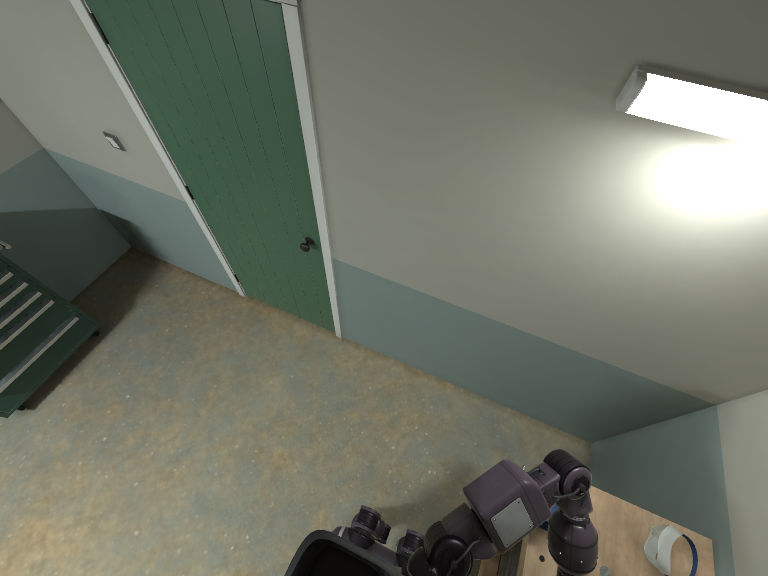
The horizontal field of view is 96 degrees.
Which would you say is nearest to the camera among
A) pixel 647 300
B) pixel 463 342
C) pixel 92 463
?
pixel 647 300

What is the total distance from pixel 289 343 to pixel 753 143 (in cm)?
241.5

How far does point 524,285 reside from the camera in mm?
1346

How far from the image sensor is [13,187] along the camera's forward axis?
205.7 centimetres

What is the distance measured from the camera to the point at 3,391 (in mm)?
1964

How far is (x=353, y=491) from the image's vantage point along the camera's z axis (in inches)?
79.64

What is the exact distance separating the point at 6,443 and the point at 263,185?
2295 millimetres

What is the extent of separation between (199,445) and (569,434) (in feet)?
7.718

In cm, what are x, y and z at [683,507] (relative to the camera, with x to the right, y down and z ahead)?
(122.2, 89.6, 140.5)

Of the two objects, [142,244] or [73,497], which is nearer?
[73,497]

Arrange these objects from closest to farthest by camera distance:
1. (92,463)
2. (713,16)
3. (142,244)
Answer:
(713,16)
(92,463)
(142,244)

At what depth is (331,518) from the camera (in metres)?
1.946

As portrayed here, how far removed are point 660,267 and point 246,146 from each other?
1.515 m

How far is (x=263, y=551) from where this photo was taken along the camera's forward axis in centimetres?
185.3

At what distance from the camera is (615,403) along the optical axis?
174.2cm

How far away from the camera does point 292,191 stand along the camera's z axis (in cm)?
148.0

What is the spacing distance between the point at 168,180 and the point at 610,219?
6.601 ft

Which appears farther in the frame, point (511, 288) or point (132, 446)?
point (132, 446)

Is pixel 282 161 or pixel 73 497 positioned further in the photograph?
pixel 73 497

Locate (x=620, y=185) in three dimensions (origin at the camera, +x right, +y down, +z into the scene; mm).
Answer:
(623, -270, 907)

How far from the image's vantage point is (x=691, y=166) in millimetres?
808

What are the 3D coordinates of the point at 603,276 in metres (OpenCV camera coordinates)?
(0.738, -0.039, 1.158)

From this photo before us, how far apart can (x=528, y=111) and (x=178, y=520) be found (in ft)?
8.262
